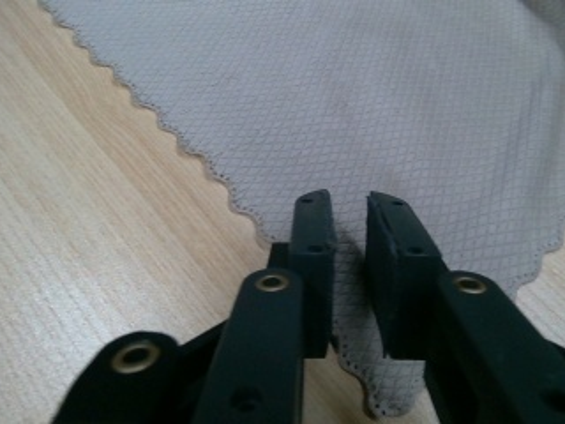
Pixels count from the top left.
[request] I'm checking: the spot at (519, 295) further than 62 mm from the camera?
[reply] Yes
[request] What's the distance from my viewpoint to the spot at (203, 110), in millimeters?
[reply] About 138 mm
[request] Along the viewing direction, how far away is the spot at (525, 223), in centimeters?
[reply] About 11.4 cm
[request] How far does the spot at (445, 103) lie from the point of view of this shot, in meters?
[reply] About 0.136 m
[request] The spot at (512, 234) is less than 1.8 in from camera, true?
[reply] No
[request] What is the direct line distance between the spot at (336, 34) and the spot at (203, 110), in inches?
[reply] About 2.5 in
